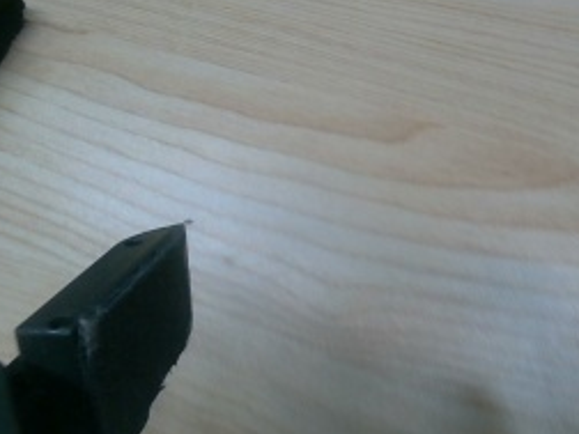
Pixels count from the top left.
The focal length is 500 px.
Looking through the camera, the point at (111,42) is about 19.7 centimetres away.
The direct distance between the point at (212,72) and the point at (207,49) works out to 1.3 centimetres.
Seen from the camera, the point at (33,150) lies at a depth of 17.0 centimetres.
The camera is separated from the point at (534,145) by 15.7 centimetres.
